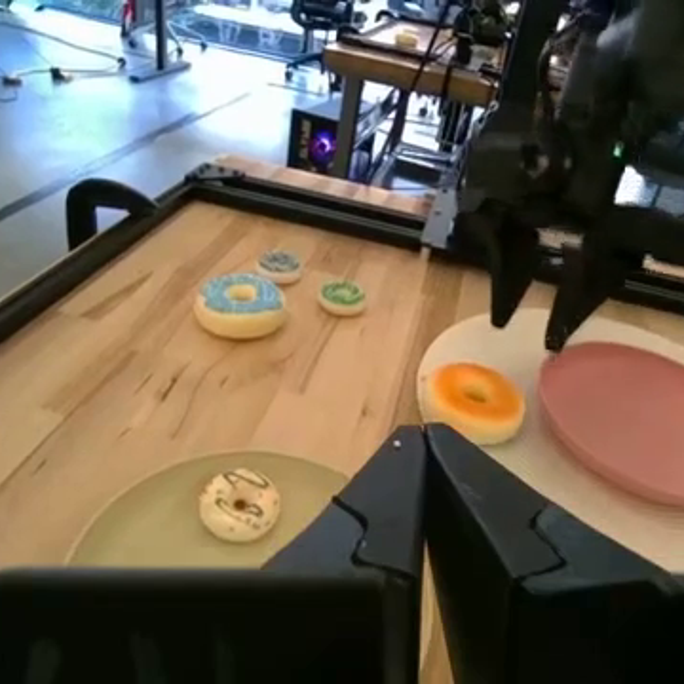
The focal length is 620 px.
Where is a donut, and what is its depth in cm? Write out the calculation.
Pixel: (479, 401)
Endpoints: (426, 377), (521, 424)
Apparent size = sqrt((521 - 426)^2 + (424 - 377)^2) = 106 px
Real size: about 8.5 cm
Depth = focal length * real size / apparent size = 620 * 8.5 / 106 = 49.7 cm
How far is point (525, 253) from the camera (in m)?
0.462
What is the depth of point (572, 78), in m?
0.401
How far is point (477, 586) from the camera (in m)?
0.071
